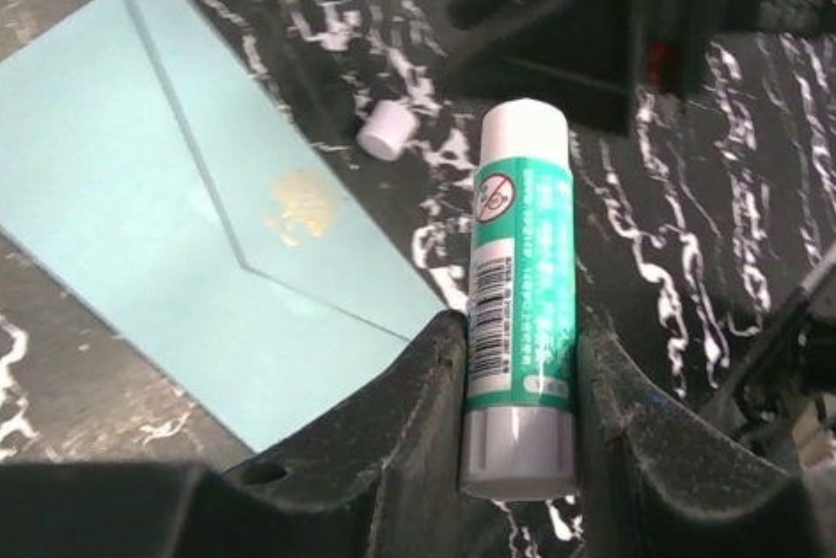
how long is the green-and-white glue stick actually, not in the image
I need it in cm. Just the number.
7.5
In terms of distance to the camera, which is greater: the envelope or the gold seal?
gold seal
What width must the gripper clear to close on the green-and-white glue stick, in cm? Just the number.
1.9
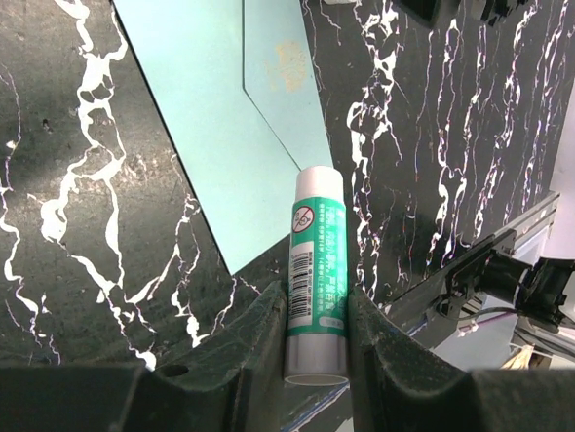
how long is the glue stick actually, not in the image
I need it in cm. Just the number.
7.4
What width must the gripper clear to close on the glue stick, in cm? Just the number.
1.9
